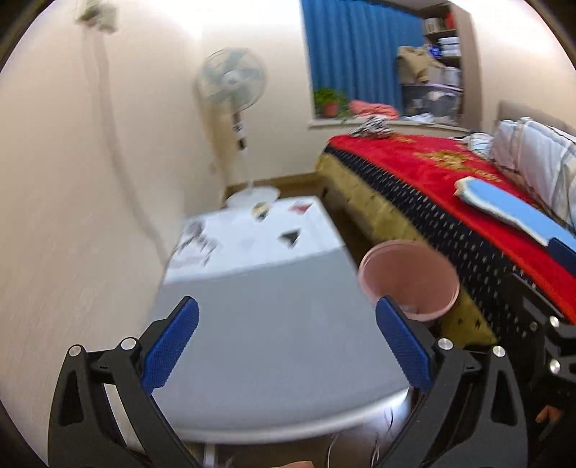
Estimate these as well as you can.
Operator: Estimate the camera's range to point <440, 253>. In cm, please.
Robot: 47.4 centimetres.
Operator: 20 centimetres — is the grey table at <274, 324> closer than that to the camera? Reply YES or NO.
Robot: NO
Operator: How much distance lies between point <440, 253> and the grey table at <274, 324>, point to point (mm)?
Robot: They're about 442 millimetres apart.
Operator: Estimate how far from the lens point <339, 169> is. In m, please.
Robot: 1.092 metres, roughly.
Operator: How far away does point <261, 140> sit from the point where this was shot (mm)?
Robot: 1607 millimetres from the camera.
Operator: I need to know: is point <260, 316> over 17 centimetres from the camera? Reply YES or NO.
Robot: YES
